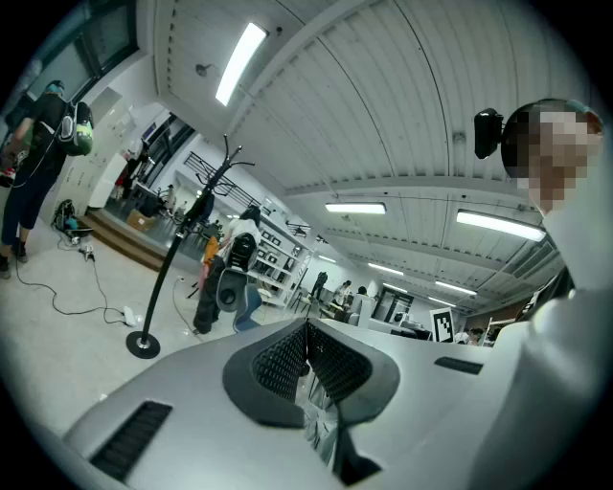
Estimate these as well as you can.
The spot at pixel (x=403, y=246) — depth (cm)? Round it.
Around 308 centimeters
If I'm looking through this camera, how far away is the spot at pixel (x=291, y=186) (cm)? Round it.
Around 337 centimeters
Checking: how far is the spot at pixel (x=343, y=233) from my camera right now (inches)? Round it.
Around 171 inches
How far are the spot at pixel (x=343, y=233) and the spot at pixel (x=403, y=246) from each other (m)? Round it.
Around 1.78 meters
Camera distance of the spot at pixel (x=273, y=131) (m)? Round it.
Around 1.96 meters
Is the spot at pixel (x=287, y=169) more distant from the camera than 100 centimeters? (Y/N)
Y
